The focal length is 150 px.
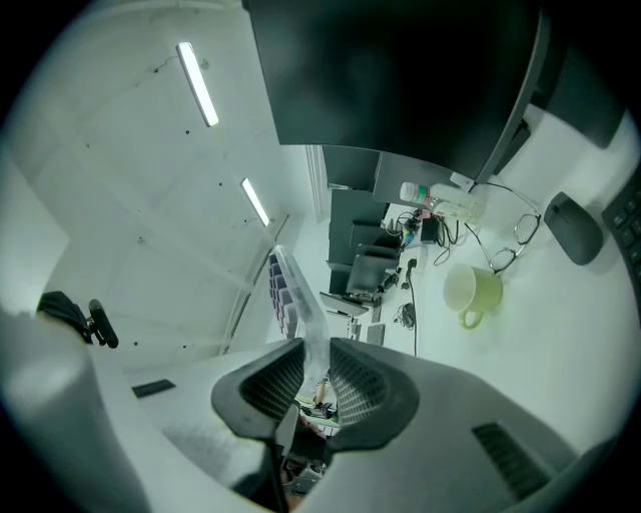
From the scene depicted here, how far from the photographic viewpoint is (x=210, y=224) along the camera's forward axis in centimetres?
227.9

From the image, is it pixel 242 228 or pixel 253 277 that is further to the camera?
pixel 253 277

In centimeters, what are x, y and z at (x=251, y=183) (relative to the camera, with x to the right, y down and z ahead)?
(-153.0, -173.7, 289.4)

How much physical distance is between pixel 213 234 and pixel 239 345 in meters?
2.503

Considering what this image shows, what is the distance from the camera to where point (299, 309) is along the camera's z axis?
113 mm

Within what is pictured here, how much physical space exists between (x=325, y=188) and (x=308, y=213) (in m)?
1.018

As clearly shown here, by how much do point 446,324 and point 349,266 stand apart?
2.738 ft

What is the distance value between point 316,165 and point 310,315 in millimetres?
3400

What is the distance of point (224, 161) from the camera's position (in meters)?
2.099

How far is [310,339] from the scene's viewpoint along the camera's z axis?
10.3 centimetres

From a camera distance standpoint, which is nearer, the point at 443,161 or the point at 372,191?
the point at 443,161

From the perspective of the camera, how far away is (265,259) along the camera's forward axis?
3.946m

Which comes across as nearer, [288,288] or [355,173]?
[288,288]

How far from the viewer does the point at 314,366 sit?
0.329 ft

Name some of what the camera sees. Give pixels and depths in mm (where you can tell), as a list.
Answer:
- black mouse (565,225)
- yellow-green mug (470,290)
- calculator (292,296): 120 mm

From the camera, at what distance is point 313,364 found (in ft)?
0.329

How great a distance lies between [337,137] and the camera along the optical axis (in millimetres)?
168

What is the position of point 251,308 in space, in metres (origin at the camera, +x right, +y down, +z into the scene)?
(-1.692, 1.080, 3.371)
